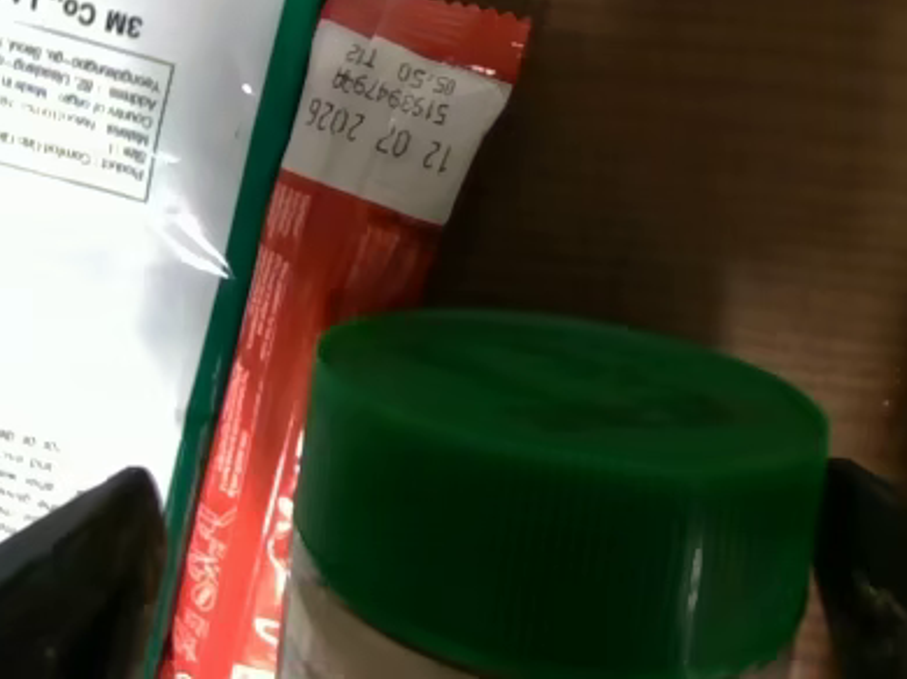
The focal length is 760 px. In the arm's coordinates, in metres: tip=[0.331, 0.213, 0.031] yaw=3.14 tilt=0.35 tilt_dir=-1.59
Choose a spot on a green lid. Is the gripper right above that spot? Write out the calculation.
Green lid: at (559, 480)
Spot straight below the gripper: (470, 533)
Offset right in the picture ≈ 0.008 m
Offset up in the picture ≈ 0.016 m
Picture right, in the arm's axes = (cos(yaw), sin(yaw)) = (cos(3.14), sin(3.14)) = (-1.000, 0.002)
Picture up, in the arm's axes = (-sin(yaw), cos(yaw)) = (-0.002, -1.000)
Move = offset right · picture right + offset up · picture up = 0.008 · (-1.000, 0.002) + 0.016 · (-0.002, -1.000) = (-0.008, -0.016) m
Target = tip + move = (0.331, 0.213) + (-0.008, -0.016) = (0.323, 0.197) m
Length of the move = √((-0.008)² + (-0.016)²) = 0.018 m
Lined up (within 0.02 m)? 0.018 < 0.02, so yes
